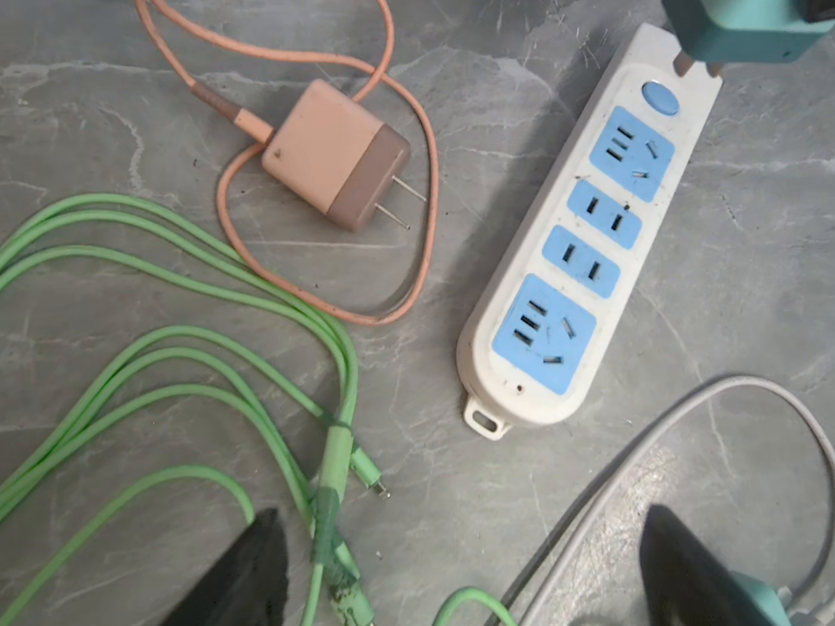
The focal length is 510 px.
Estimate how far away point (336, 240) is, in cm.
22.1
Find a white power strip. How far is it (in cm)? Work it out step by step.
Location: (553, 303)
Endpoints: (528, 211), (642, 264)
Size in pixels = sqrt((642 - 528)**2 + (264 - 211)**2) = 126 px
Physical size ~ 5.4 cm
Depth = focal length * physical size / size in pixels = 510 * 5.4 / 126 = 21.9 cm
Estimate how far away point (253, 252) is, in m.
0.212
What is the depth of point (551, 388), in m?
0.197
